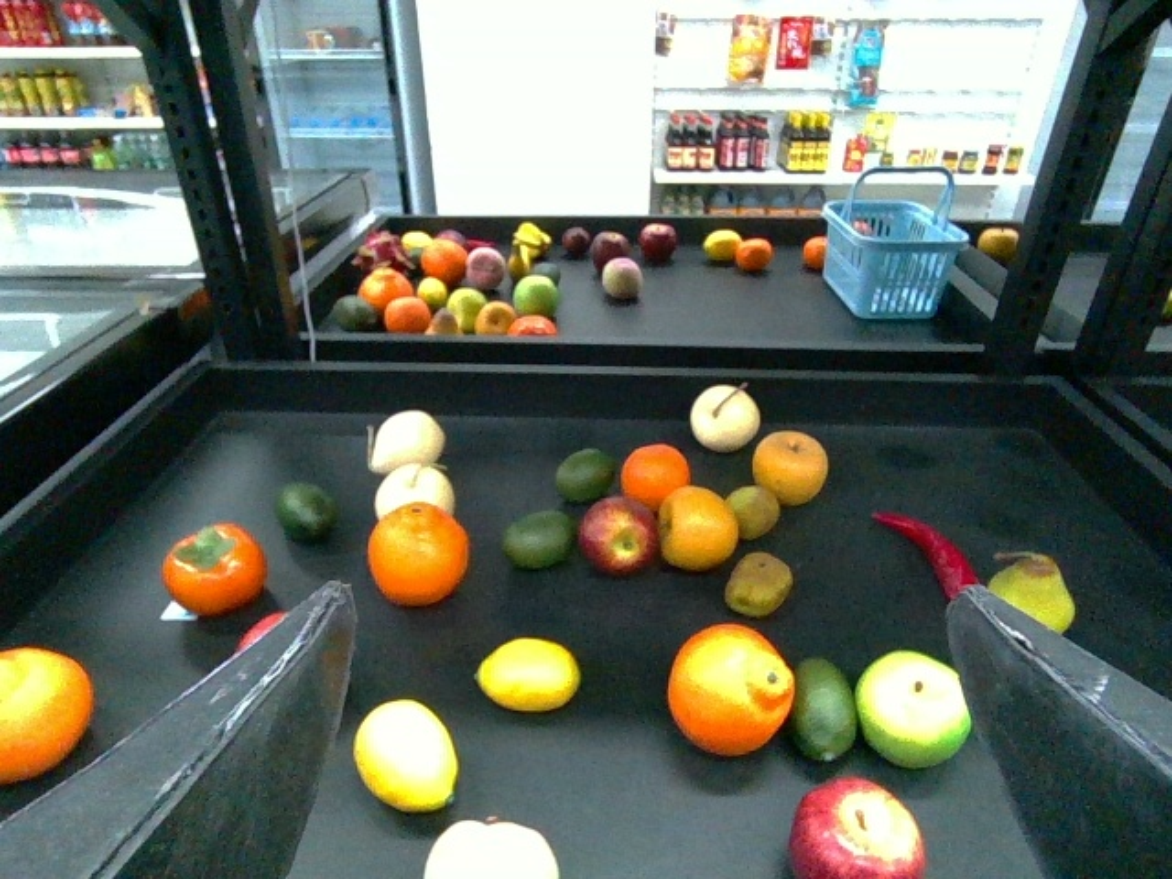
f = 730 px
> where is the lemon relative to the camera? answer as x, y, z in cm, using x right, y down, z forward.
(-4.7, 18.3, 58.8)
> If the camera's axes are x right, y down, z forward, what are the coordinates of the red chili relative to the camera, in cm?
(35.4, 10.4, 75.7)
